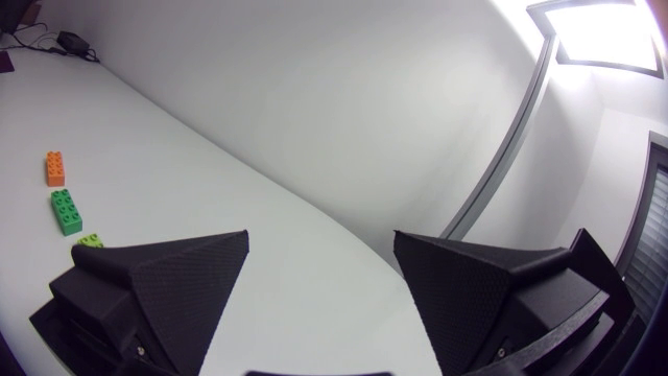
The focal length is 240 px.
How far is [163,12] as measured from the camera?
573 millimetres

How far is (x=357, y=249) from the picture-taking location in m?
0.70

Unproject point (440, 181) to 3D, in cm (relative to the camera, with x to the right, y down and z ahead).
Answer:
(45.1, 2.1, 85.1)

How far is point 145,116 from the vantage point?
55.1 cm

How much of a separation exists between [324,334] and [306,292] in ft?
0.29

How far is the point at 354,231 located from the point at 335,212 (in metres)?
0.11

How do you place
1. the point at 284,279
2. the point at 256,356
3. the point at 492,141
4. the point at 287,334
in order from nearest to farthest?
the point at 256,356, the point at 287,334, the point at 284,279, the point at 492,141

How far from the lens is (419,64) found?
71.5cm

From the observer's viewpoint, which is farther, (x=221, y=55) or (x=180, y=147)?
(x=221, y=55)

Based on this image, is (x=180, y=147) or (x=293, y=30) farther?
(x=293, y=30)

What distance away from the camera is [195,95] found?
27.27 inches

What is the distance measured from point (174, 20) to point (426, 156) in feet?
3.49

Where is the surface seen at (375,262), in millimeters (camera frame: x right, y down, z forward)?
(152, 265, 681)

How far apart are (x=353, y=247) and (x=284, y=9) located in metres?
0.79

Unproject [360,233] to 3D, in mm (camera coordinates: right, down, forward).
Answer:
(136, 222, 892)

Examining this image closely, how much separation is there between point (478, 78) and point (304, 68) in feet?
2.20

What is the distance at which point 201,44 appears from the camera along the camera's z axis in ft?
2.10

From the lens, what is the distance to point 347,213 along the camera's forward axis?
0.86m

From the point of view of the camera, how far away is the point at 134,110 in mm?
526

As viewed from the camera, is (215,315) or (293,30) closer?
(215,315)

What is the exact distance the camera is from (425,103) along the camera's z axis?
75.8 centimetres

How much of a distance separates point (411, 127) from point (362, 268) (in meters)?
0.50

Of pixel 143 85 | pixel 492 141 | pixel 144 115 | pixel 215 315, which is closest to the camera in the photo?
pixel 215 315
